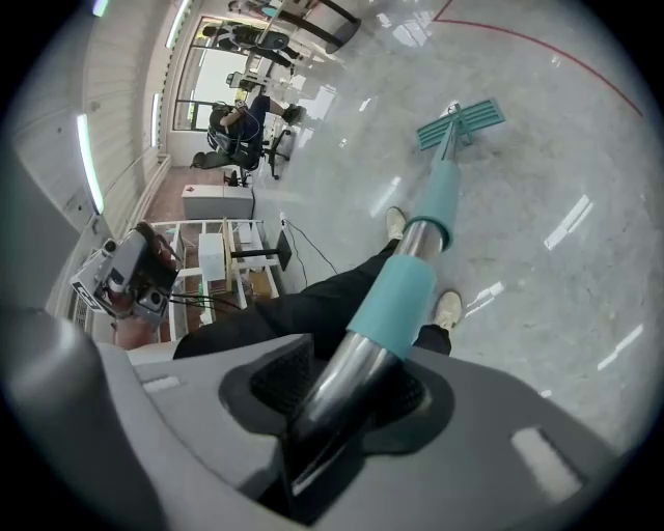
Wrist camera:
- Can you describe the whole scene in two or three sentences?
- This is a wide fisheye view of an indoor room with a glossy grey floor, turned on its side. Someone in dark trousers and light shoes stands close to the camera, near a white frame holding various items. Farther back, people are near desks and a window, and bright strip lights run along the ceiling.
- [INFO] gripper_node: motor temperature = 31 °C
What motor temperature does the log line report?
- 31 °C
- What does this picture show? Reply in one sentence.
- A gripper holds a teal and silver pole with a flat slotted head at its end, above a shiny grey floor in a workspace with people in the background.
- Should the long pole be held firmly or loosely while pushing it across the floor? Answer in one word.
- Firmly
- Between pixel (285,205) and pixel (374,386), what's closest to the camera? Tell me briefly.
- That's pixel (374,386).
